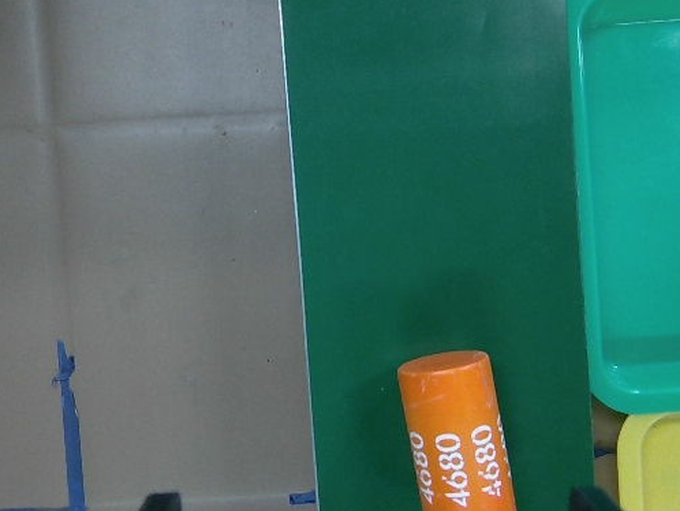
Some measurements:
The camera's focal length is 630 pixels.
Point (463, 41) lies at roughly 33.0 centimetres from the camera.
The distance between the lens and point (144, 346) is 40.3 centimetres.
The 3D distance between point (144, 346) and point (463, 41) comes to 26.5 centimetres.
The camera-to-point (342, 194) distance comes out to 32.9 centimetres.
